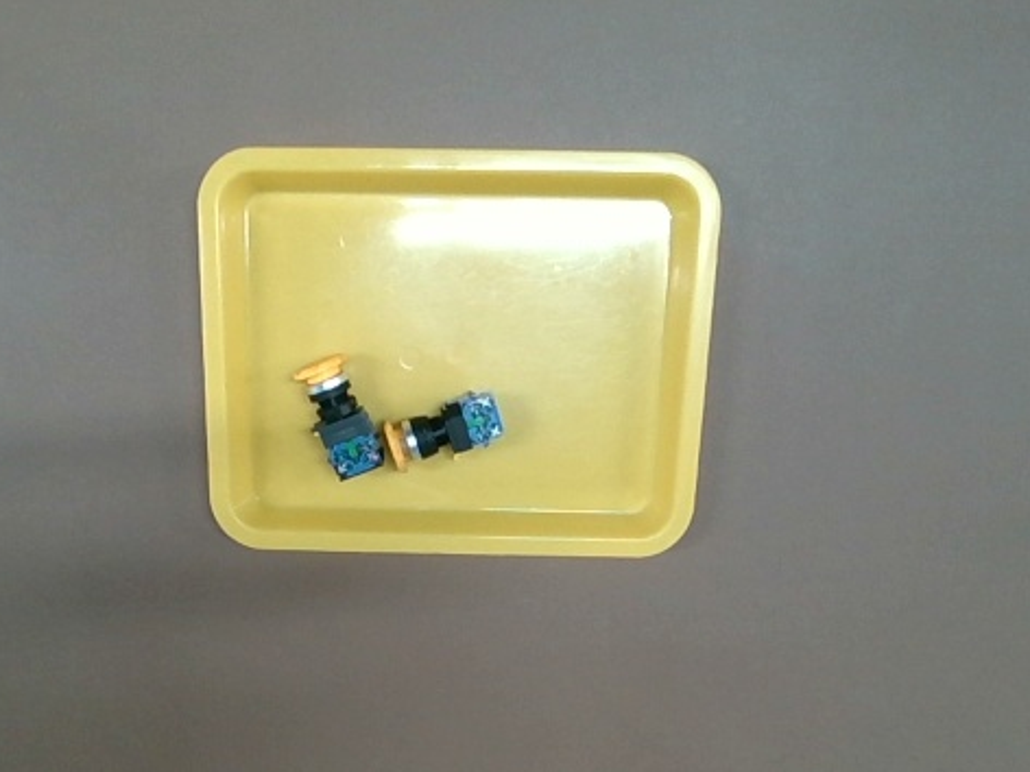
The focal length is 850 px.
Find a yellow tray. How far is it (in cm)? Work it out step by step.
Position in the image: (537, 278)
Opposite edges: (203, 347), (705, 356)
Apparent size = √((705 − 203)² + (356 − 347)²) = 502 px
True size ≈ 33.0 cm
Distance = focal length × true size / apparent size = 850 × 33.0 / 502 = 55.9 cm
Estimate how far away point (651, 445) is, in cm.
59.2
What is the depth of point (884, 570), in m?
0.61
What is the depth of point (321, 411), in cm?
57.0
